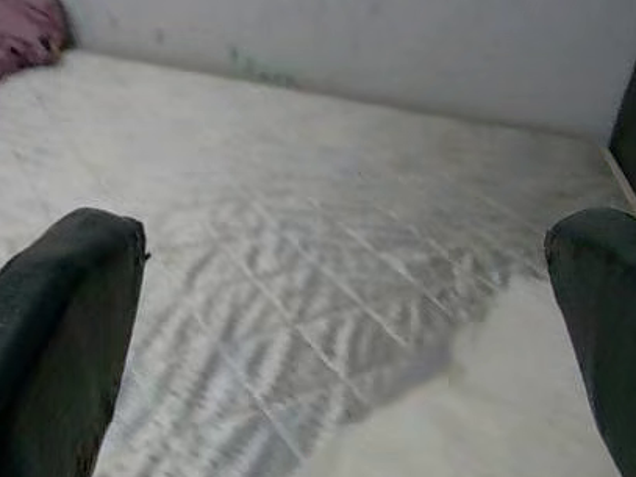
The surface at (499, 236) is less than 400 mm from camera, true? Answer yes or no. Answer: No
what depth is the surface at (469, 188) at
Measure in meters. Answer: It's 1.062 m away.
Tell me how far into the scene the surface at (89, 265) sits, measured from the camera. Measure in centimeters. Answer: About 7.8 cm from the camera.
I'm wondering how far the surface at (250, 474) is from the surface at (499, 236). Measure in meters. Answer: Estimated: 0.540 m.
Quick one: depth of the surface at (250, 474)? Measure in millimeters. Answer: It's about 553 mm away.
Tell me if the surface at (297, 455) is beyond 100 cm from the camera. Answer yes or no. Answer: No
